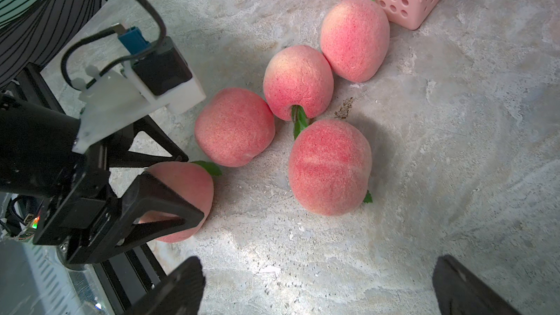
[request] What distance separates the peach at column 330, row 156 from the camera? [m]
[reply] Around 0.182 meters.
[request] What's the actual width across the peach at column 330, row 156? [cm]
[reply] About 6.7 centimeters, judging by the image.
